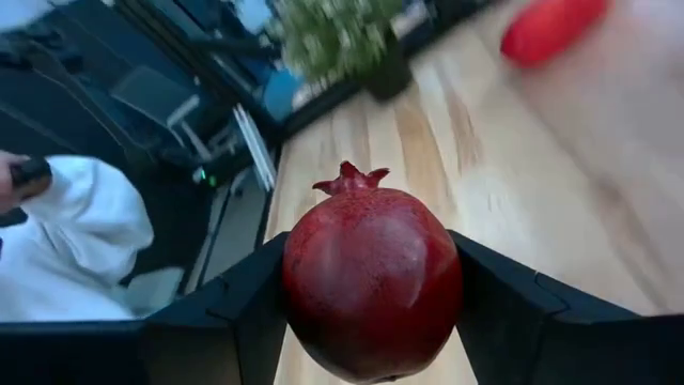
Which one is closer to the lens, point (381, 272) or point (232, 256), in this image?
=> Point (381, 272)
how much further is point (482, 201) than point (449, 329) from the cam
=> 22.3 cm
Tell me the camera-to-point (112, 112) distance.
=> 63.9 cm
